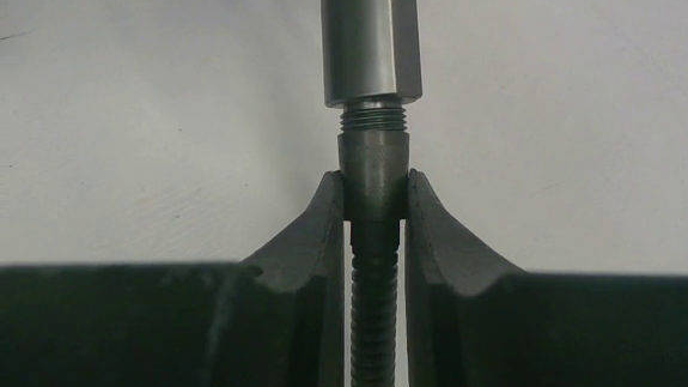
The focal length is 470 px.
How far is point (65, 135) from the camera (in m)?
0.244
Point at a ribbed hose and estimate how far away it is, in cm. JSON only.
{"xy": [373, 289], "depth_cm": 13.1}
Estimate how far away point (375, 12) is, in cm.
13.3
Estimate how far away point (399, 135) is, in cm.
13.6
